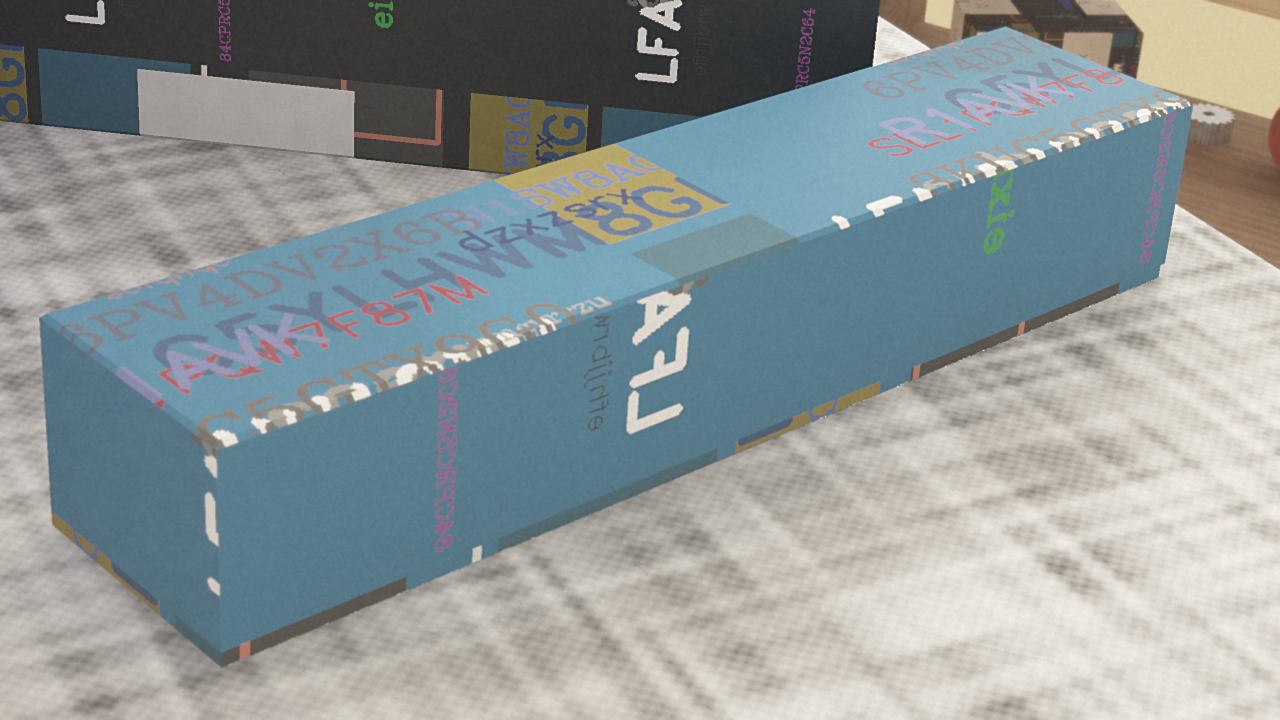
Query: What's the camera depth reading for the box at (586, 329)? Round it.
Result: about 36 centimeters
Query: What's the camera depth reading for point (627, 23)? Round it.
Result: about 47 centimeters
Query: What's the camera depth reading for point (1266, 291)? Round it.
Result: about 46 centimeters
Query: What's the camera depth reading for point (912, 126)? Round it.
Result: about 43 centimeters
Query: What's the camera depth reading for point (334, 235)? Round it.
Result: about 38 centimeters
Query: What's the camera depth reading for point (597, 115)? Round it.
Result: about 48 centimeters
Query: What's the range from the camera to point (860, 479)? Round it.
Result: about 39 centimeters
